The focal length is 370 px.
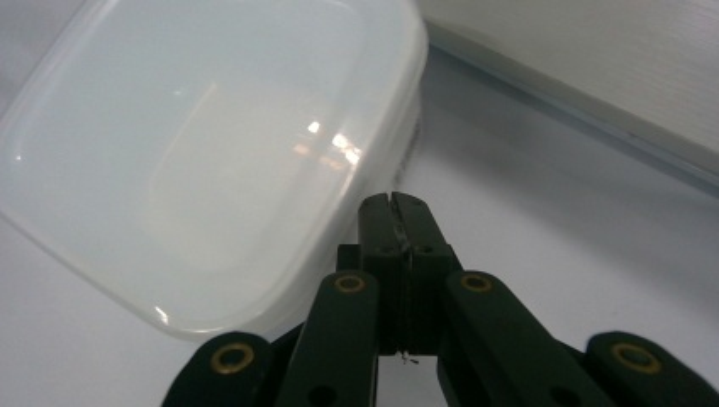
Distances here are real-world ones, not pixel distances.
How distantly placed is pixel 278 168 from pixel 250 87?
0.028 meters

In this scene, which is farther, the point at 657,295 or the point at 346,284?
the point at 657,295

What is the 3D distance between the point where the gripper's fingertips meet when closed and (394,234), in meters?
0.027

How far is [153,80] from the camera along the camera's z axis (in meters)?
0.112

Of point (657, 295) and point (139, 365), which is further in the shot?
point (139, 365)

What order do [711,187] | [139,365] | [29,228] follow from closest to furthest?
[29,228]
[711,187]
[139,365]

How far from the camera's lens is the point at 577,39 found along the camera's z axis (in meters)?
0.140

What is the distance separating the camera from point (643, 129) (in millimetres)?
128

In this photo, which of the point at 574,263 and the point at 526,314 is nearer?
the point at 526,314

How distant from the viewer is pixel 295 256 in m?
0.086

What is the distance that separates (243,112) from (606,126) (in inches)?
5.08

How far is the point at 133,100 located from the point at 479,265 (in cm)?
12.9

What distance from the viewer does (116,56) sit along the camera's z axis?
11.9 centimetres

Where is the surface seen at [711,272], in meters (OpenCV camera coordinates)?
(0.117, 0.023, 0.121)

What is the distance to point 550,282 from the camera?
0.131m

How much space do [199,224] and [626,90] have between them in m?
0.148

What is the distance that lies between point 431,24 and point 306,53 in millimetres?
79

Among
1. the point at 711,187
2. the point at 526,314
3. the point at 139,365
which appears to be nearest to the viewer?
the point at 526,314

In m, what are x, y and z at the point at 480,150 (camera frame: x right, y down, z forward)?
(0.050, -0.022, 0.150)

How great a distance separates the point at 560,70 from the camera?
13.7 cm

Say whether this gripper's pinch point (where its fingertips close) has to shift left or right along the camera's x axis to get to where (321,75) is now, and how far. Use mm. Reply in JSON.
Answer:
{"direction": "left", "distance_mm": 19}

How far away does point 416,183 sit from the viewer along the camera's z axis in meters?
0.152

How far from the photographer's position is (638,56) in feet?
0.435

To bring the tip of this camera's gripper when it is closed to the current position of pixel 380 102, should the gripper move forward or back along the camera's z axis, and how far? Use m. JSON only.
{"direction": "back", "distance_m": 0.019}

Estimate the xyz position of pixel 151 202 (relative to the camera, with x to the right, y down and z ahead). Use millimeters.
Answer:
(-56, 0, 99)

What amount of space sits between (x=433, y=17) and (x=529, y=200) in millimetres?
87

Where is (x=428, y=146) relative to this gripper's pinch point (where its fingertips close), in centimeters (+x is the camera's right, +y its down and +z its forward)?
(2.0, -3.0, 4.3)
